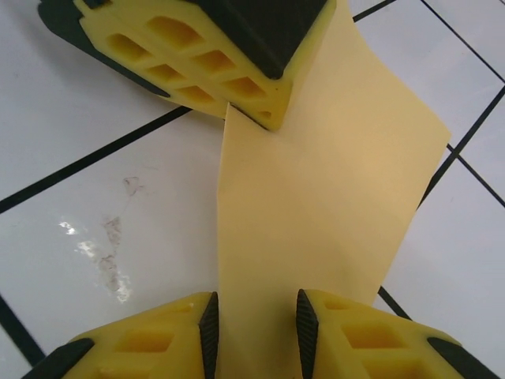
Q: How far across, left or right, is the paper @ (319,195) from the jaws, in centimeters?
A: right 2.5 cm
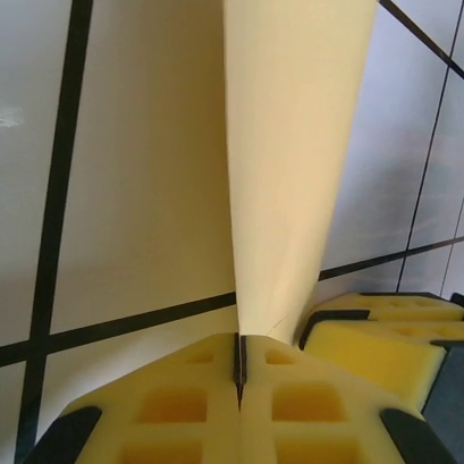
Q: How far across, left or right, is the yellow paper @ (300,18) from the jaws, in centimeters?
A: right 1.5 cm
